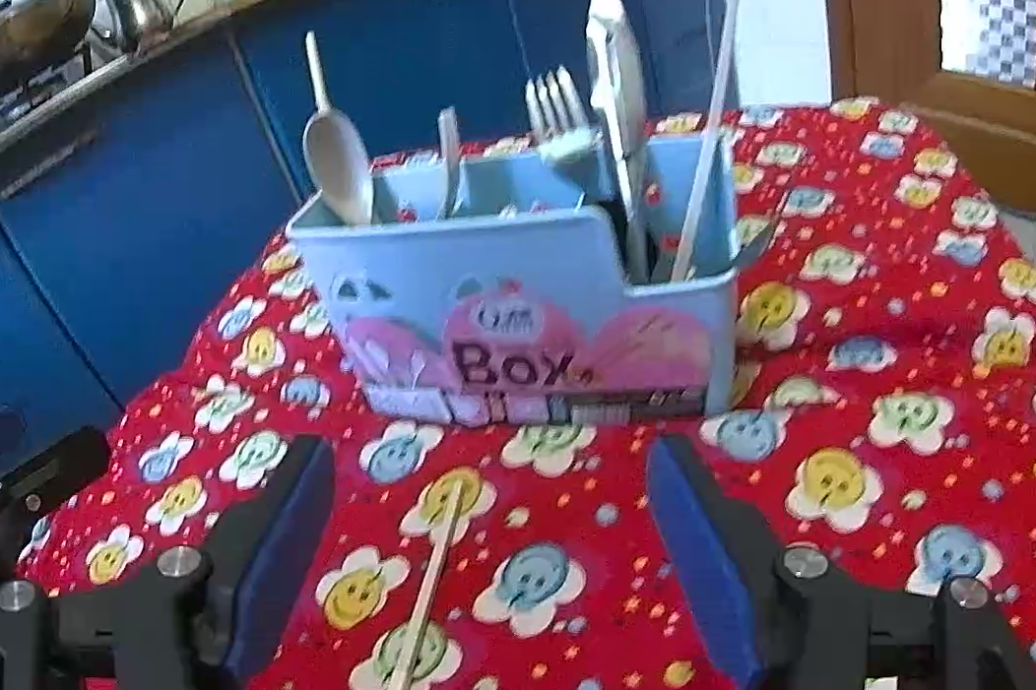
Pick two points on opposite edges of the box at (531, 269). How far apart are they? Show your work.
Real span ≈ 12.6 cm
Edges: (522, 152), (543, 424)
Span in pixels = sqrt((543 - 522)^2 + (424 - 152)^2) = 273 px
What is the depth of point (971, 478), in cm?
17.4
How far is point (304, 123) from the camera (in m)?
0.798
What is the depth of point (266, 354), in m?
0.395
